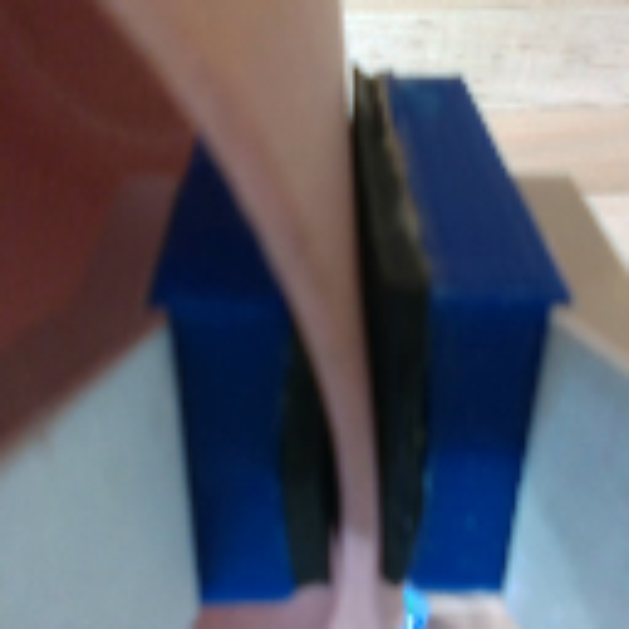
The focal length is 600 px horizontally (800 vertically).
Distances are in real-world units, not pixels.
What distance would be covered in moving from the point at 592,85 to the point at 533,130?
28mm

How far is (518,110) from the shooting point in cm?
28.1

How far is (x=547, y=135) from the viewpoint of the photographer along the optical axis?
287 mm

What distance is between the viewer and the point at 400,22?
26.4 centimetres

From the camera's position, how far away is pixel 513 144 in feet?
0.947

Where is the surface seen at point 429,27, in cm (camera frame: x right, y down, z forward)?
(4.9, -9.2, 26.4)

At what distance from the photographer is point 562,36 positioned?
266 mm

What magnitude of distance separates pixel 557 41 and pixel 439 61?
5.1 centimetres

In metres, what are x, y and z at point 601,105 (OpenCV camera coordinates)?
(0.132, -0.071, 0.281)

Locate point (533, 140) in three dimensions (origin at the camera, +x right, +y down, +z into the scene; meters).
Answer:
(0.102, -0.061, 0.288)

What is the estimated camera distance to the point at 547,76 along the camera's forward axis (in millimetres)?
274

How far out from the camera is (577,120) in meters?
0.284

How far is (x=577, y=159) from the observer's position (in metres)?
0.293

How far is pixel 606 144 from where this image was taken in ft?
0.952
